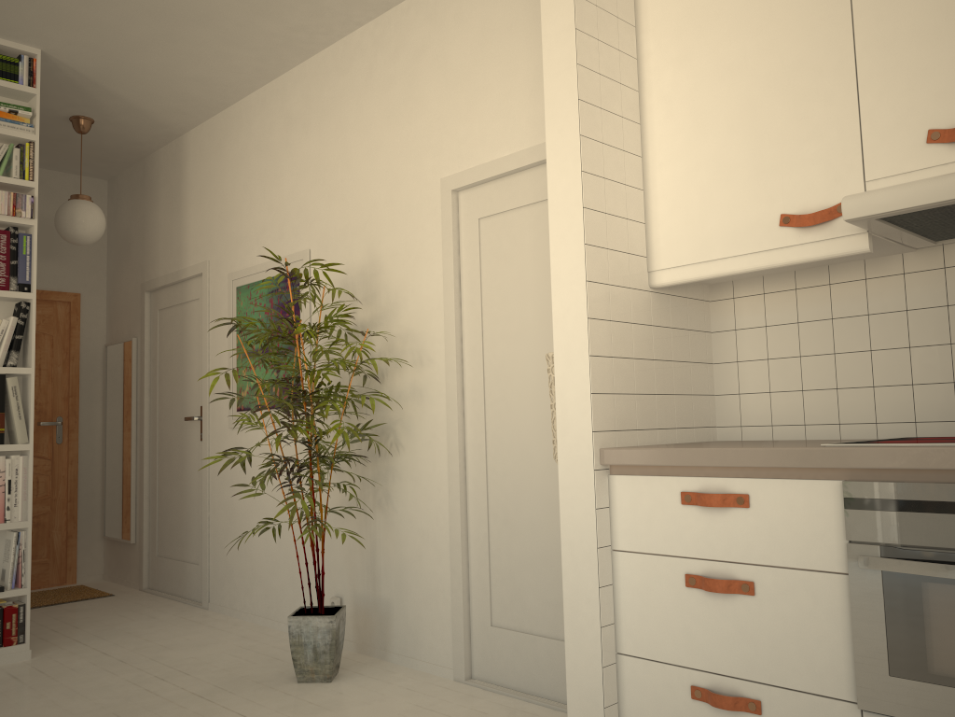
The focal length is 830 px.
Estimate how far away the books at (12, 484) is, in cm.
387.9
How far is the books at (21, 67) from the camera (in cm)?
404.5
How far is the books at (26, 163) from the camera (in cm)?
405.0
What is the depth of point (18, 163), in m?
4.04
